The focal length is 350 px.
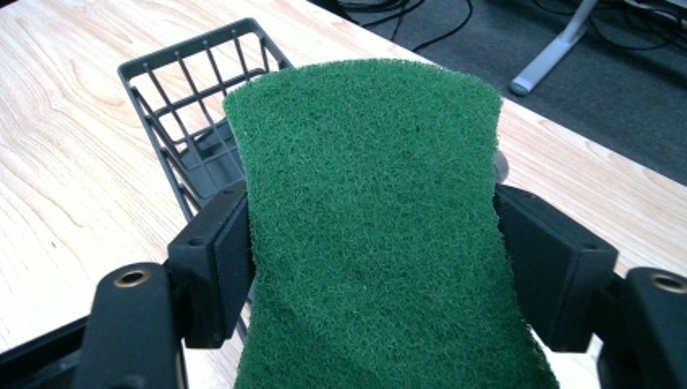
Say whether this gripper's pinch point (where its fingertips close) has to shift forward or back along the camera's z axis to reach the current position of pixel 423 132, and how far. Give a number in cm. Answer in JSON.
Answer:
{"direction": "back", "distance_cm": 3.1}

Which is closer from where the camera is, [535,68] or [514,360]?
[514,360]

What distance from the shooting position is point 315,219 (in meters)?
0.077

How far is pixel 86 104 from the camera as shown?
13.24 inches

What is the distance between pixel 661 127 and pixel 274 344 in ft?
5.099

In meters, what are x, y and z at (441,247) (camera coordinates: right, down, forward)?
(0.021, 0.011, 0.075)

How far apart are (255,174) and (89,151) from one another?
30.5 centimetres

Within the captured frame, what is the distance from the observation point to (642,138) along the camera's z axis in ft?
3.745

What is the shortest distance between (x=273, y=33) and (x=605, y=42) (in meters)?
1.544

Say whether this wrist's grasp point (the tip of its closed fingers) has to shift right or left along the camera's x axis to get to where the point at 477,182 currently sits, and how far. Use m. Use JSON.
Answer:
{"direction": "right", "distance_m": 0.022}

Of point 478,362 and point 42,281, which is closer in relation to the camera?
point 478,362

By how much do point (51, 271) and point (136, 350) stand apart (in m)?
0.276

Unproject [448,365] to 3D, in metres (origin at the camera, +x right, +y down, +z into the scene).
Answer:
(0.021, 0.034, 0.070)

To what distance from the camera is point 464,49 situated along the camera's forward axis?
1346mm

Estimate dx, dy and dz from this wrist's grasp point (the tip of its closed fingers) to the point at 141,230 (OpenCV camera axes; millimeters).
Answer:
(-163, 22, 156)

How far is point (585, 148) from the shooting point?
307 mm

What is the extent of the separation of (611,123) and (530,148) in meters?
1.153

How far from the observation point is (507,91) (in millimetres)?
1235

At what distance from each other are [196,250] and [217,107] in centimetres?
29.7

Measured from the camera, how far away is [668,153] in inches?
43.79

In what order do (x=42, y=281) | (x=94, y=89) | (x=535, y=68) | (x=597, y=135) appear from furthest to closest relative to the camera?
(x=535, y=68)
(x=597, y=135)
(x=94, y=89)
(x=42, y=281)

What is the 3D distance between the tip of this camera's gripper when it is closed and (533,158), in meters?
0.248

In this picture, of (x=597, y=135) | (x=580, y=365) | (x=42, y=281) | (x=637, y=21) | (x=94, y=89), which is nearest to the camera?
(x=580, y=365)

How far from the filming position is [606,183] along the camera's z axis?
0.945ft

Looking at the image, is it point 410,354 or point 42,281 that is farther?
point 42,281

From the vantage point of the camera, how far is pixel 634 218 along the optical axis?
0.272m

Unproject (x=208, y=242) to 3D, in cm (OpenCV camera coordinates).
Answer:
(-2.5, 0.9, 6.6)
